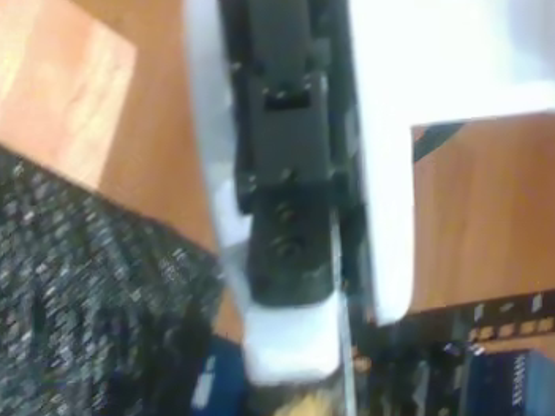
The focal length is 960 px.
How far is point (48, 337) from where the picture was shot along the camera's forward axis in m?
0.598

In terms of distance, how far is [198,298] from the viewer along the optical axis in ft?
2.234

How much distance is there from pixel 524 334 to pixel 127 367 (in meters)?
0.256

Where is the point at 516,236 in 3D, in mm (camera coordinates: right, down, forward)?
(807, 96, 3206)

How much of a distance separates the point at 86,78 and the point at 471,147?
2426 millimetres

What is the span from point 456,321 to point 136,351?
211 mm

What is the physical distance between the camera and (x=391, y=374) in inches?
25.66

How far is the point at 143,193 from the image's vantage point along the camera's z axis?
2.051 meters

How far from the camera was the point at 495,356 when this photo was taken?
0.599m

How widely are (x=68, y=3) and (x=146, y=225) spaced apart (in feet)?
0.843

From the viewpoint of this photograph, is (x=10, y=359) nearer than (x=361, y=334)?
Yes

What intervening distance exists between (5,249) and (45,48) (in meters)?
0.260

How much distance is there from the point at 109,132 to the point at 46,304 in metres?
0.255

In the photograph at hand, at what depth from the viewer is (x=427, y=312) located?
646mm

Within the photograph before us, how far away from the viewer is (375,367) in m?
0.664

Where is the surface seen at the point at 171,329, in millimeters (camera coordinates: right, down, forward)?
(-72, 83, 663)

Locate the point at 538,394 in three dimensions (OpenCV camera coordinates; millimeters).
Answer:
(158, 113, 572)

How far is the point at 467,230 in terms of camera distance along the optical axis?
300.3cm

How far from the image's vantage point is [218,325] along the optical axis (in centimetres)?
80.0
